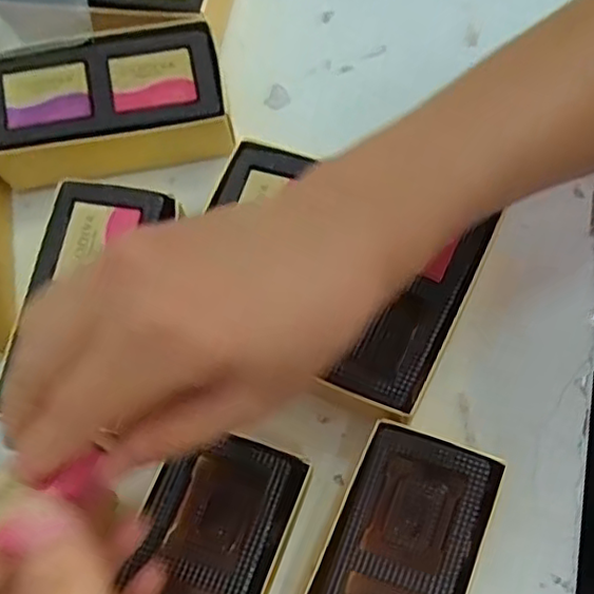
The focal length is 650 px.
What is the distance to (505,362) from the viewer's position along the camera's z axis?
11.75 inches

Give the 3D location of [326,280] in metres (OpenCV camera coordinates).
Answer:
(0.010, -0.003, 0.198)

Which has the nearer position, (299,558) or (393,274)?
(393,274)

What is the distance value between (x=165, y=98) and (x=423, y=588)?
259 millimetres

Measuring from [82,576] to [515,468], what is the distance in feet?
0.603

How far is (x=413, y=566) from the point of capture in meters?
0.243

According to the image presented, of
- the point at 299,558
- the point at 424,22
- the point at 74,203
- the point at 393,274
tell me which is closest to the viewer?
the point at 393,274

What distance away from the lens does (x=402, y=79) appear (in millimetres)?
374

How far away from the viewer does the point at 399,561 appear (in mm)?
244

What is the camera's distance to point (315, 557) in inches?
10.82

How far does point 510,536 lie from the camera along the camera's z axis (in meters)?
0.263

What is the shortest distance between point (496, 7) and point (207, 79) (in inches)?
6.48

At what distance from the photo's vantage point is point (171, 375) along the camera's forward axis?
17.6 cm

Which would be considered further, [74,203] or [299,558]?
[74,203]

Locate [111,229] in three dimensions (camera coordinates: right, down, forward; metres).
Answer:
(-0.080, -0.026, 0.315)

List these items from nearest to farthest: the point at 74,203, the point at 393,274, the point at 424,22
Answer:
the point at 393,274 < the point at 74,203 < the point at 424,22

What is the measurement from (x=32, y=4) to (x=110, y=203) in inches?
5.22

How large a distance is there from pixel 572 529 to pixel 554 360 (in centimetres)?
7.9

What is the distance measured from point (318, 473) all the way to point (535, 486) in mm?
98

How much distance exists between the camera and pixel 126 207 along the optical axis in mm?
318

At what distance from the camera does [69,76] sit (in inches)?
14.01

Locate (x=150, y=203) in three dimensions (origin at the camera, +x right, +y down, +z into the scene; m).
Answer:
(-0.063, -0.038, 0.319)
